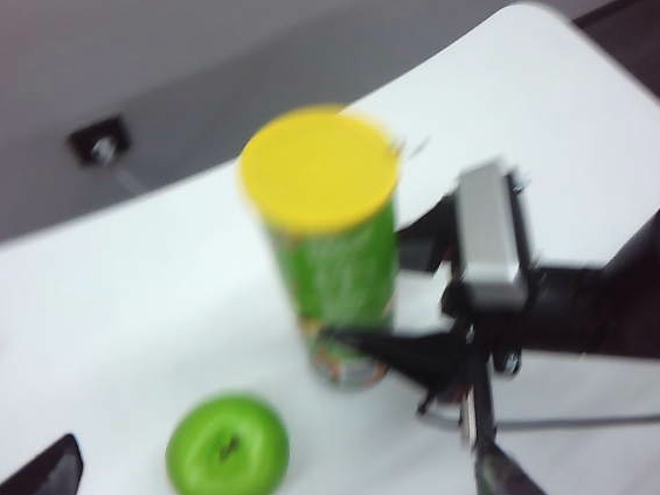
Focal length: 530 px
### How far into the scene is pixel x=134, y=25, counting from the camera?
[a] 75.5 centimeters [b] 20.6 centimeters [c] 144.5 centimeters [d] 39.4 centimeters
a

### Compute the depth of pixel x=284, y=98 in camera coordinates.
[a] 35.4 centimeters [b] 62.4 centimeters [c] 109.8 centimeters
c

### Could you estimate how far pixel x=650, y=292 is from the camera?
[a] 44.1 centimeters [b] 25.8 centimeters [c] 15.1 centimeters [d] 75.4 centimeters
b

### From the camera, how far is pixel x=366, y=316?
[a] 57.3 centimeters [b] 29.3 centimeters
b

